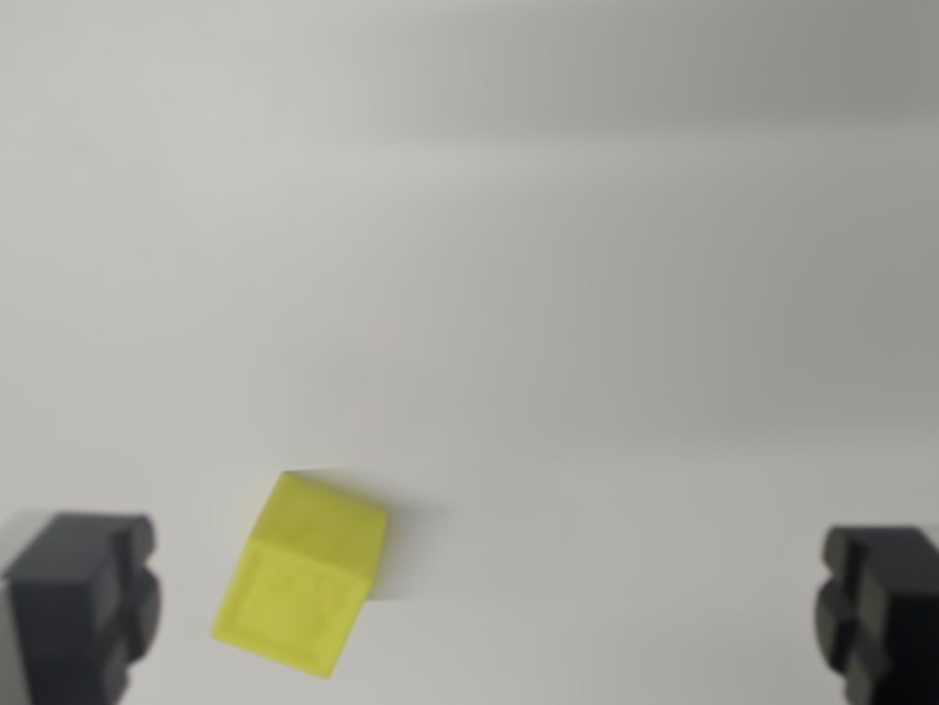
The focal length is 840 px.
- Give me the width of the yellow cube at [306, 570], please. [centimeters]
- 5.4 centimeters
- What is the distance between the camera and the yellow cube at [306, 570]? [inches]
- 14.0 inches
